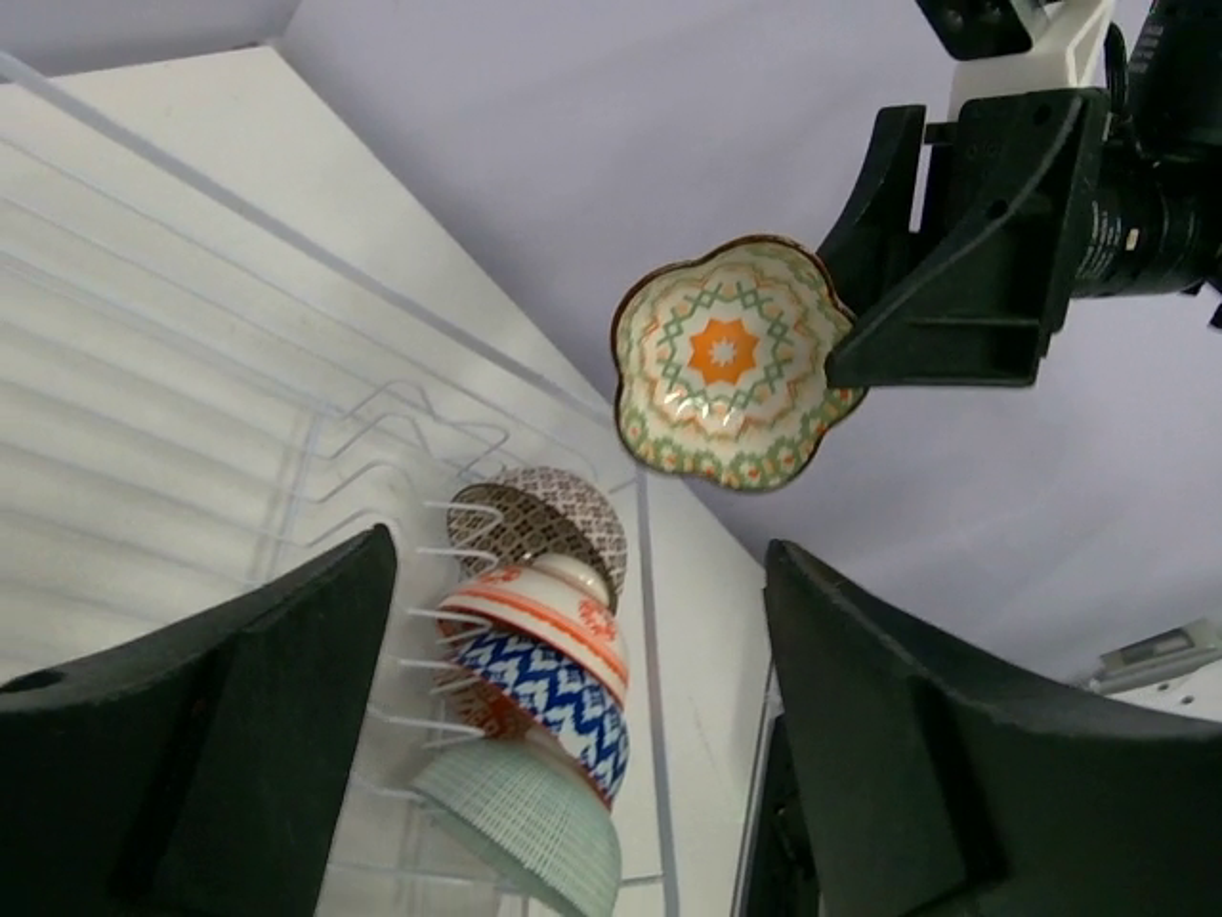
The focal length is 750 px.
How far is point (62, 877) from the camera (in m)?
0.064
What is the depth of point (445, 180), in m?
0.684
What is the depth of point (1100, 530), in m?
0.705
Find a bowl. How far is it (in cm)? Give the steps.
Pixel: (722, 335)
Edge pixels: (715, 249), (753, 489)
Size in pixels = sqrt((753 - 715)^2 + (489 - 249)^2) = 243 px
Real size: about 9.1 cm
Depth = focal length * real size / size in pixels = 750 * 9.1 / 243 = 28.1 cm
